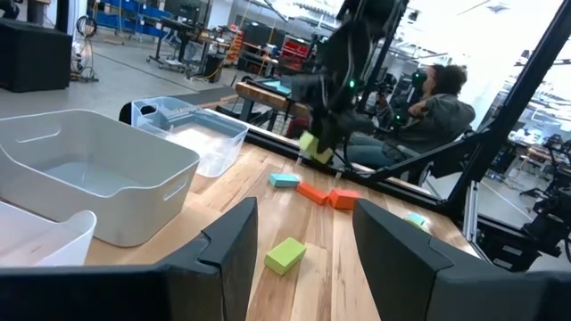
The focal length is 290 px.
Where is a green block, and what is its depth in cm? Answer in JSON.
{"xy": [288, 252], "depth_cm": 36.3}
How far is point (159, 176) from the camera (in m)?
0.409
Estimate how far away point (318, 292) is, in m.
0.335
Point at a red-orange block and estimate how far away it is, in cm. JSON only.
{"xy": [306, 190], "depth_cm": 57.5}
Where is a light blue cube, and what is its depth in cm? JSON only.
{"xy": [280, 179], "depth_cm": 57.1}
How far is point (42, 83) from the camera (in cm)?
293.2
